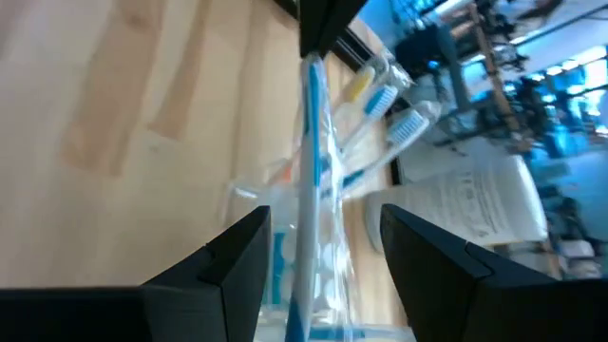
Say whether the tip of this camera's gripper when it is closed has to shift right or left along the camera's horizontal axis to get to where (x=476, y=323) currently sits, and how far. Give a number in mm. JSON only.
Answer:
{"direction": "right", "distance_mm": 23}

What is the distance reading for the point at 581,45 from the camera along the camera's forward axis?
3326 millimetres

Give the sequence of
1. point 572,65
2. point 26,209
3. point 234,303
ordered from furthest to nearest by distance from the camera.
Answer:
point 572,65 → point 26,209 → point 234,303

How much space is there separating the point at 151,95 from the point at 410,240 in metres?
0.261

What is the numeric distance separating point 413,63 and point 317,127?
134.18 inches

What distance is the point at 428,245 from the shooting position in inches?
2.95

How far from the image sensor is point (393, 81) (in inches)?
9.02

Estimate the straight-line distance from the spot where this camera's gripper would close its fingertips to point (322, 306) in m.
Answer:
0.143

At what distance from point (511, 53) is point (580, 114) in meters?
1.000

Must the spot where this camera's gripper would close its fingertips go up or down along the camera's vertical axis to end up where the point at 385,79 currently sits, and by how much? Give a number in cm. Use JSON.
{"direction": "up", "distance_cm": 8.3}

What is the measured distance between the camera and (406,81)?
0.236m

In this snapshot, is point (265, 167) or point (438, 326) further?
point (265, 167)

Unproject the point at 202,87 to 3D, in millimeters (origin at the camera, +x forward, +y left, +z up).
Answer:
(315, 101, 82)

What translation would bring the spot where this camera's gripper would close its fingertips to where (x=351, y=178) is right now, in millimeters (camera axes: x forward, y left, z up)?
(156, -32, 10)

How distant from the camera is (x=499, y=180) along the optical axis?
1.187 feet

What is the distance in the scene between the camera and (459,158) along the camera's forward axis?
395.4 centimetres

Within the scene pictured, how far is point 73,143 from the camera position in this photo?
21.7cm

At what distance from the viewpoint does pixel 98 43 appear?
248 millimetres

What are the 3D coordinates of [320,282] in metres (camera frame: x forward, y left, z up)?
(0.227, -0.013, -0.084)

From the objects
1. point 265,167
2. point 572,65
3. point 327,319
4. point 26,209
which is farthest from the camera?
point 572,65

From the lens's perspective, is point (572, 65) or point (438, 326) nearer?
point (438, 326)

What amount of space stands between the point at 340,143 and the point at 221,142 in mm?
124

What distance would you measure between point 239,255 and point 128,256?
196mm

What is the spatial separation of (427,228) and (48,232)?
224 millimetres

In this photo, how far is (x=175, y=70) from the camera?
0.296m

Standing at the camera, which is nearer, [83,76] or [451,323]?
[451,323]

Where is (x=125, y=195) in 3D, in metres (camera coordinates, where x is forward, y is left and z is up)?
(0.233, 0.134, -0.021)
